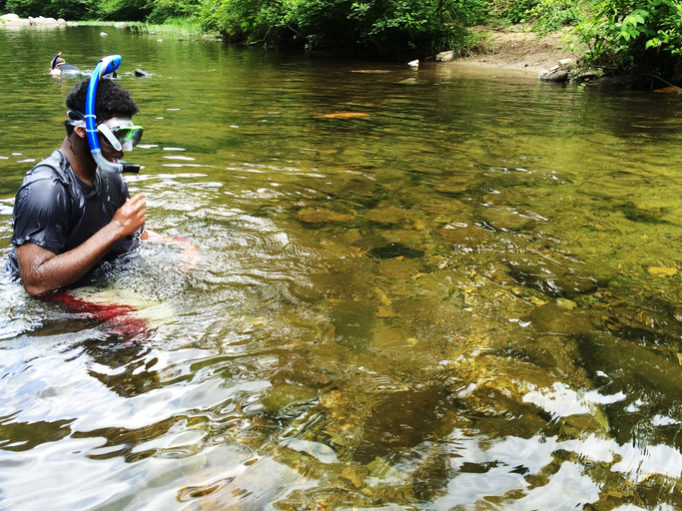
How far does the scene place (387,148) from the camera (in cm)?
733

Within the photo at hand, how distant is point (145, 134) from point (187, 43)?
25.4 metres

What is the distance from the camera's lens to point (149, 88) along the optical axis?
1274 cm

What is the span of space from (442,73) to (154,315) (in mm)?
15463

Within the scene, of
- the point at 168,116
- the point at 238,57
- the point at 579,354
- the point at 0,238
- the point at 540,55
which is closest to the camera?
the point at 579,354

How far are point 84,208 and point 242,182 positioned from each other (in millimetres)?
2791

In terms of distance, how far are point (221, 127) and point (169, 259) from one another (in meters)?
5.21

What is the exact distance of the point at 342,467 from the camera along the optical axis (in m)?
2.06

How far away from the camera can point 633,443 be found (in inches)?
86.2

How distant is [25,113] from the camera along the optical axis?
936cm

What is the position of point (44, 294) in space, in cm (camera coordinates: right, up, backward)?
(-180, -24, -316)

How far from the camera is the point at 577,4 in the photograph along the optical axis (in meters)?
12.4

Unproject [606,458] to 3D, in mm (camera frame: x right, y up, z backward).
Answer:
(1056, -808, -2115)

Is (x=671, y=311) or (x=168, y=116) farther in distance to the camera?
(x=168, y=116)

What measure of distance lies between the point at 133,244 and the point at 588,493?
3.34 m

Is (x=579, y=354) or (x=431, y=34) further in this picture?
(x=431, y=34)

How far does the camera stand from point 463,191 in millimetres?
5543

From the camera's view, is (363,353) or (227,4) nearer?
(363,353)

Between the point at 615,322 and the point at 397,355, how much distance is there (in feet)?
4.39

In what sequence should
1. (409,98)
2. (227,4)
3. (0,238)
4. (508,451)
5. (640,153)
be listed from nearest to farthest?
(508,451) → (0,238) → (640,153) → (409,98) → (227,4)

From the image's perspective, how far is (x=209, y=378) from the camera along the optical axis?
8.53 feet

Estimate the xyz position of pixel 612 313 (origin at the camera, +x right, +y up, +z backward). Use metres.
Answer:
(1.64, -0.35, -3.21)

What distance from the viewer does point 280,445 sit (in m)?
2.17
